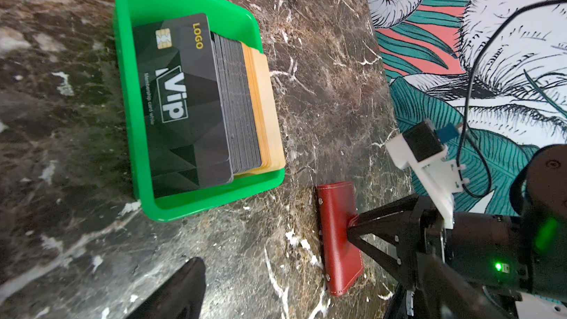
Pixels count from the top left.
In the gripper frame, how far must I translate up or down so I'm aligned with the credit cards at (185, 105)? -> up: 3.9 cm
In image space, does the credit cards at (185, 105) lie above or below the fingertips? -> above
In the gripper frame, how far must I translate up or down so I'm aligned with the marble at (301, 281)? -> down: 13.4 cm
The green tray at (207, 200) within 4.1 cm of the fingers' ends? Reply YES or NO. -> NO
